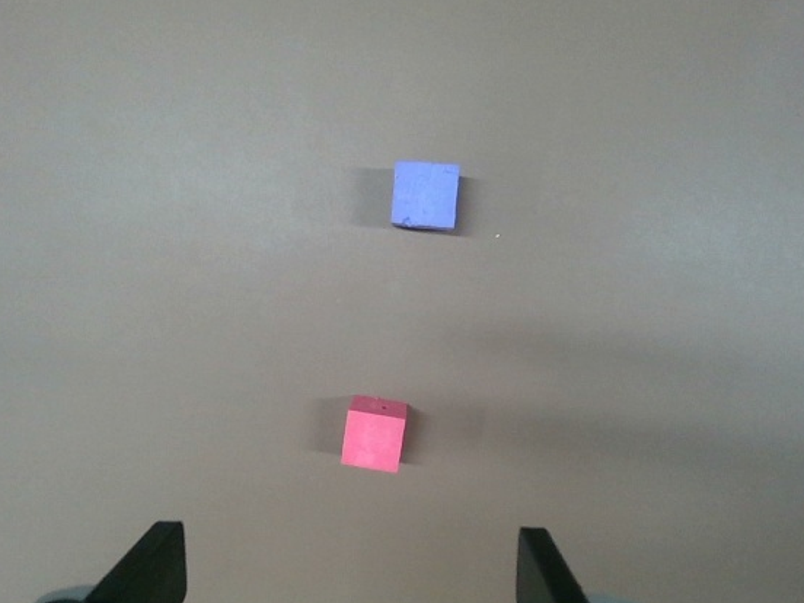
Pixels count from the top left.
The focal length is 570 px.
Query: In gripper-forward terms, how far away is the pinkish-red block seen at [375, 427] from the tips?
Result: 41.0 cm
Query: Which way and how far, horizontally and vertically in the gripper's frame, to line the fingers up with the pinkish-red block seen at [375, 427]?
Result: 0.3 cm to the left, 5.7 cm down
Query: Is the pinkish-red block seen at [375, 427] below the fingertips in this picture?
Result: nope
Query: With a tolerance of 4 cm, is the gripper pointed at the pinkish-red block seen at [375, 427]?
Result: nope
